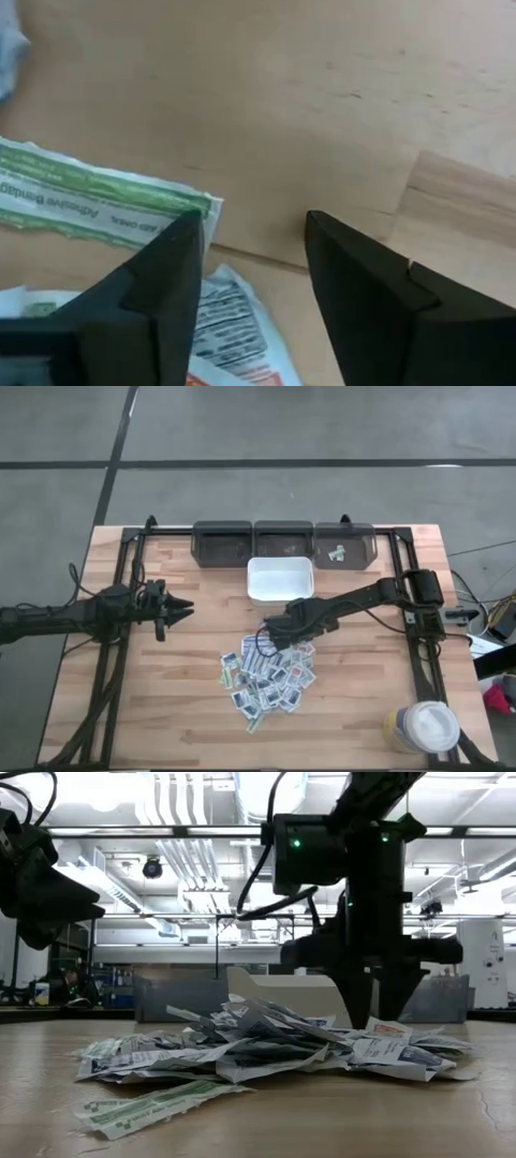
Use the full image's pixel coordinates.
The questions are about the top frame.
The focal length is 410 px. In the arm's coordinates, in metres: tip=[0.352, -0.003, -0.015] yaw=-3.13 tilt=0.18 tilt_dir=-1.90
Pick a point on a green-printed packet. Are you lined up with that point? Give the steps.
Green-printed packet: at (87, 201)
Going straight down, the gripper lands at: (262, 233)
Error right in the picture ≈ -0.044 m
Error up in the picture ≈ 0.011 m
Picture right, in the arm's axes = (cos(yaw), sin(yaw)) = (cos(-3.13), sin(-3.13)) = (-1.000, -0.012)
Picture up, in the arm's axes = (-sin(yaw), cos(yaw)) = (0.012, -1.000)
Move = error right * picture right + error up * picture up = -0.044 * (-1.000, -0.012) + 0.011 * (0.012, -1.000) = (0.044, -0.010) m
Target = tip + move = (0.352, -0.003) + (0.044, -0.010) = (0.396, -0.013) m
Length of the move = sqrt(0.044^2 + (-0.010)^2) = 0.045 m
Lined up (within 0.02 m)? 0.045 >= 0.02, so no
